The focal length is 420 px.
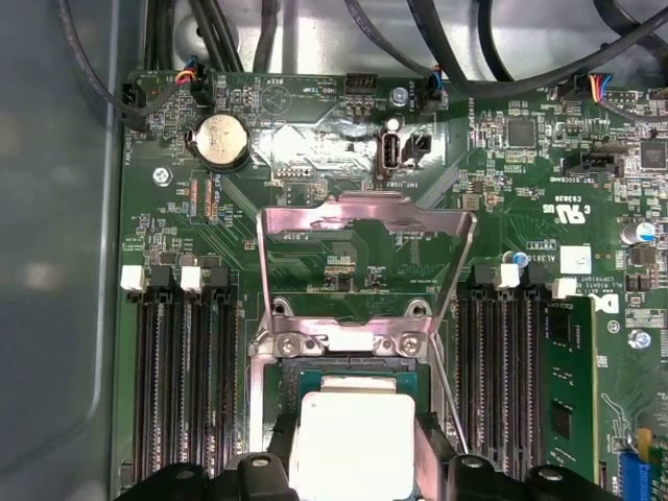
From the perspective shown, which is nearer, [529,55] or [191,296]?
[191,296]

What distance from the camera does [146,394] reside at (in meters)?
0.156

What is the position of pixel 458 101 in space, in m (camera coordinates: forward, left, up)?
(0.172, -0.053, 0.064)

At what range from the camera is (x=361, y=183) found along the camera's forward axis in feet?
0.551

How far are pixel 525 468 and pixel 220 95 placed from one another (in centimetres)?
19.1

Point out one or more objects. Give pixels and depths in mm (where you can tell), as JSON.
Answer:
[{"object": "green stick", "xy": [564, 397], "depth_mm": 148}, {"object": "grey wall", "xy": [52, 261], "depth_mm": 125}, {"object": "load plate", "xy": [365, 214]}]

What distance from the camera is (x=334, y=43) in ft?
0.606

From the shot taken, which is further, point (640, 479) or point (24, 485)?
point (640, 479)

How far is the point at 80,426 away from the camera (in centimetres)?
14.0

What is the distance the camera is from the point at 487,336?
163mm

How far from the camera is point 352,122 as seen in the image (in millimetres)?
169

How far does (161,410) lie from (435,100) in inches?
6.28

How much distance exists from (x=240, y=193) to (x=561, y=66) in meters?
0.157

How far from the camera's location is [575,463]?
0.464 ft

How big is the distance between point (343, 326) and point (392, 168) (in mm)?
63

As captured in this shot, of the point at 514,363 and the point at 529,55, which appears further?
the point at 529,55

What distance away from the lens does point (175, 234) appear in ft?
0.534

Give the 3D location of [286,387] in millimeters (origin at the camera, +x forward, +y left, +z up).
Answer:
(158, 17, -51)
